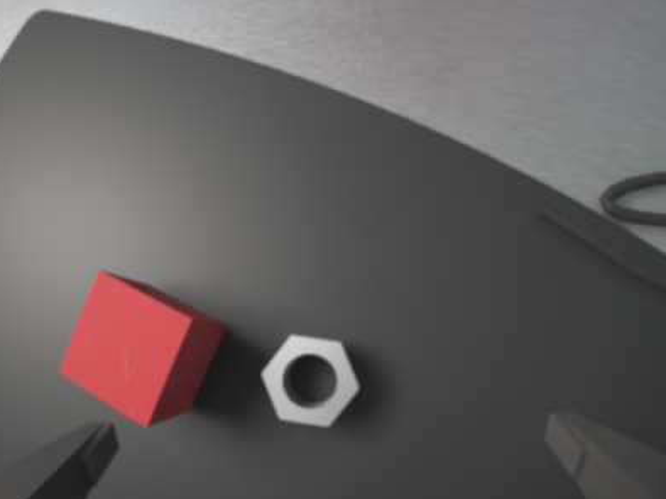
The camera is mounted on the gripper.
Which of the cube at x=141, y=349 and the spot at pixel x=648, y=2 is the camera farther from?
The spot at pixel x=648, y=2.
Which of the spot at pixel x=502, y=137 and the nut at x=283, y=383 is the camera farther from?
The spot at pixel x=502, y=137.
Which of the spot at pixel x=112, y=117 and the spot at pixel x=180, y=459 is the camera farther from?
The spot at pixel x=112, y=117.
